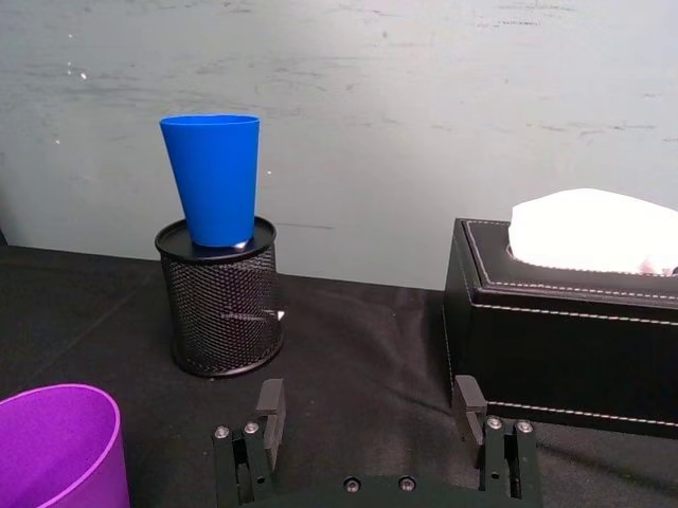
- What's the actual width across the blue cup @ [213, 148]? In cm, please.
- I'd put it at 5 cm.
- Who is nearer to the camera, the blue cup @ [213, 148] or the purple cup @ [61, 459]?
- The purple cup is nearer.
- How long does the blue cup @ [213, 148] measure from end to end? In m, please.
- It measures roughly 0.09 m.
